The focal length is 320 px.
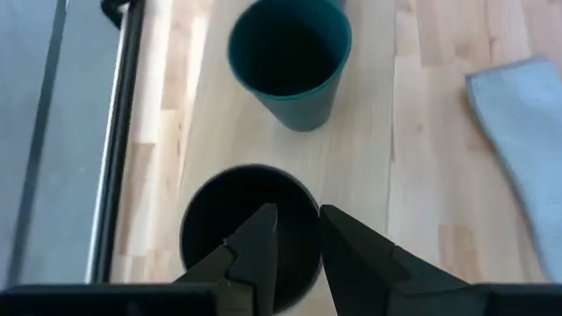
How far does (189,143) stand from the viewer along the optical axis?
1.060ft

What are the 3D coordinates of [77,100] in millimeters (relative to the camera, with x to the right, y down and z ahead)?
(-1046, -296, 1604)

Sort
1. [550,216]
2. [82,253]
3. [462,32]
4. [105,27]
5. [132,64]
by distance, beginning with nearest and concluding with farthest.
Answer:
1. [550,216]
2. [462,32]
3. [132,64]
4. [82,253]
5. [105,27]

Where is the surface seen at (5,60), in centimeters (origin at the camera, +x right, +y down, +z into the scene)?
(-158.4, -55.8, 177.3)

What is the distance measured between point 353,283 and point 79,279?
1.662 m

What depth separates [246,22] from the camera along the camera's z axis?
0.222m

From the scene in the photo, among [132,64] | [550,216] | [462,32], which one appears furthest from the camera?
[132,64]

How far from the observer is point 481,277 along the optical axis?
38.0cm

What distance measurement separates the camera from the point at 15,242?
1476 mm

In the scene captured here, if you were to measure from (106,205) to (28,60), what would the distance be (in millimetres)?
1824

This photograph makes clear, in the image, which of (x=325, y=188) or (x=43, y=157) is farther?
(x=43, y=157)

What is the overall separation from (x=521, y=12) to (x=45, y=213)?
184.7cm

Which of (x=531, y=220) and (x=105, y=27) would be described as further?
(x=105, y=27)

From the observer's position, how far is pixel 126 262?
45.8 cm

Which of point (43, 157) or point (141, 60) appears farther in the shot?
point (43, 157)

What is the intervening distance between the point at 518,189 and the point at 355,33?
0.273 m

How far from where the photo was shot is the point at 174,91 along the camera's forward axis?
51.3 centimetres

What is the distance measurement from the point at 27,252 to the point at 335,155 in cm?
175.7

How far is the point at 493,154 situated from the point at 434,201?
0.311 ft

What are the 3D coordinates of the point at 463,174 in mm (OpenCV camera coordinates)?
(229, 21, 410)

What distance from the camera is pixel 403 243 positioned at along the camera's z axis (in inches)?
15.87

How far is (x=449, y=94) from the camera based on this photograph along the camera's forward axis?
0.437 meters

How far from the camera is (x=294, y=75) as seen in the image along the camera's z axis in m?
0.295
